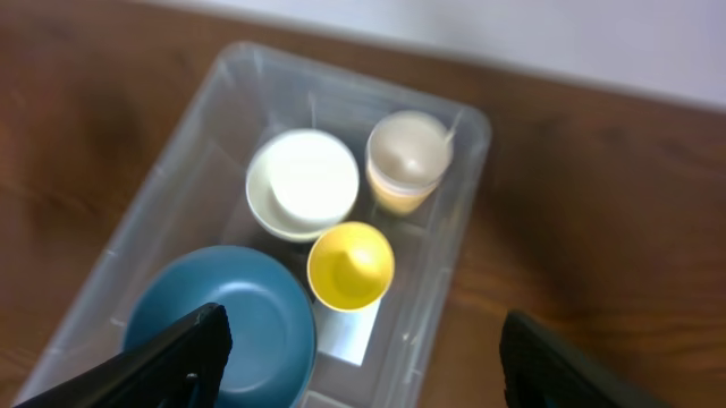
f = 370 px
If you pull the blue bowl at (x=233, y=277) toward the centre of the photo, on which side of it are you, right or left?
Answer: right
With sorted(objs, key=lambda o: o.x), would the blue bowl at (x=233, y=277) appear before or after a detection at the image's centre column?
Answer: before
